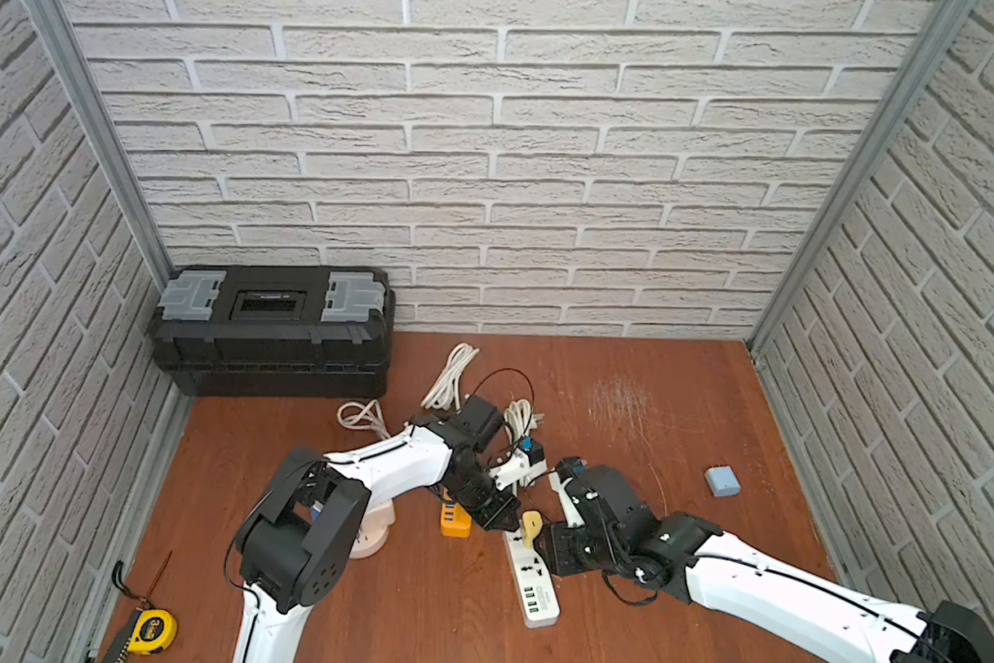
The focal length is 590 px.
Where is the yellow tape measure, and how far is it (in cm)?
(147, 631), 83.6 cm
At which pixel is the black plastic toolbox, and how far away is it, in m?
(215, 331), 1.005 m
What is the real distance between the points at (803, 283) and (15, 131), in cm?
127.2
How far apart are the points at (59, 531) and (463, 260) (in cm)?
79.7
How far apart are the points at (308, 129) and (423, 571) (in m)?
0.72
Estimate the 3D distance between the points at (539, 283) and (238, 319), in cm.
57.0
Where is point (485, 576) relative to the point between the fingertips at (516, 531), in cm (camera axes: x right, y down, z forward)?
-4.9, 6.9, -0.9
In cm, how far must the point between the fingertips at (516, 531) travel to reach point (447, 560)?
11.9
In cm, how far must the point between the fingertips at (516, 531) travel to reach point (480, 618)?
14.2
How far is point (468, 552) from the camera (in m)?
0.94
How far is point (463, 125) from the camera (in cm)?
92.5
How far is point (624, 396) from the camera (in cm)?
114.2
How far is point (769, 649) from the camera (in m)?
0.85
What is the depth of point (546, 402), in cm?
113.8
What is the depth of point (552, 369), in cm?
118.8
